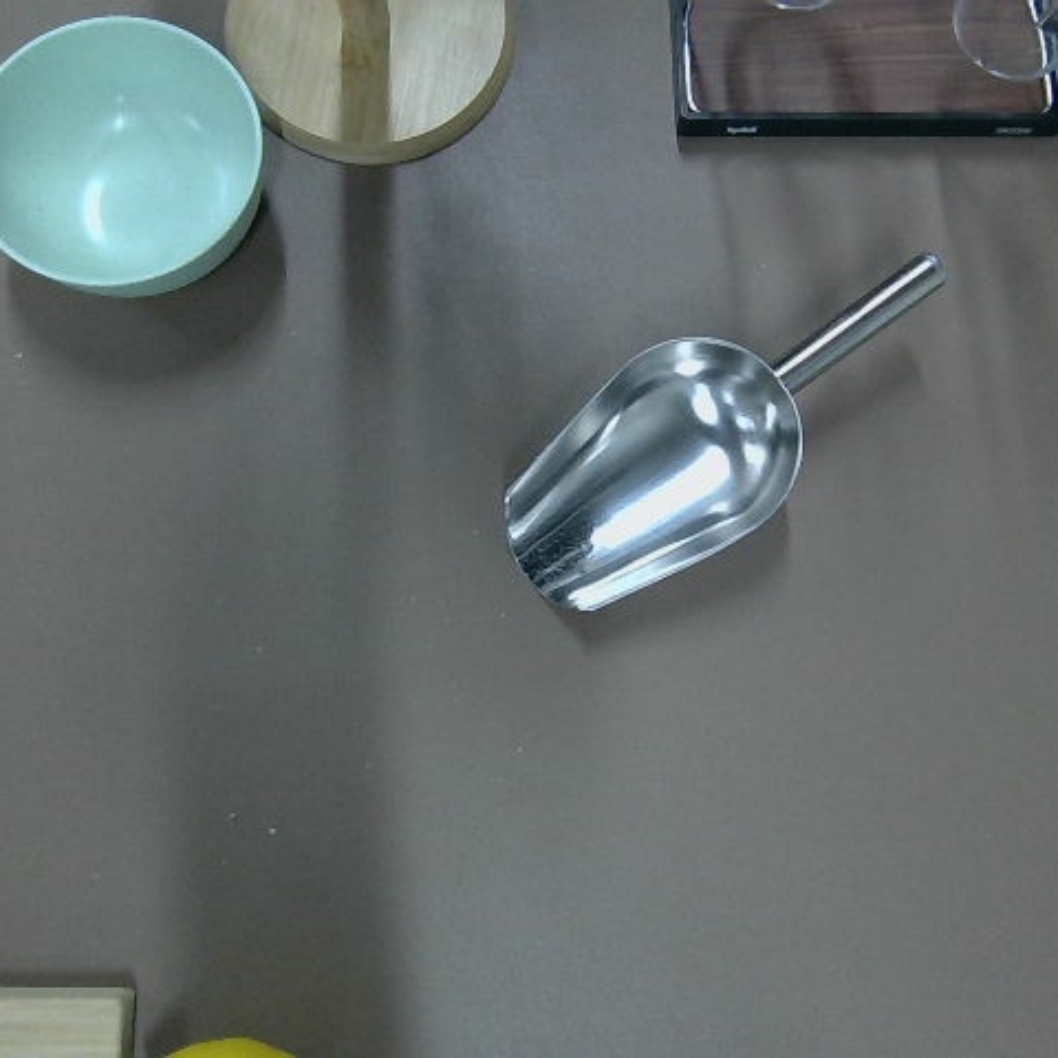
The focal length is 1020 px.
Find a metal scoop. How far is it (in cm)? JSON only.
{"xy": [657, 472], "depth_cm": 48.1}
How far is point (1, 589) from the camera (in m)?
0.48
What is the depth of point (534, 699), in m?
0.48
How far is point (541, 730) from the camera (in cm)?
47.9
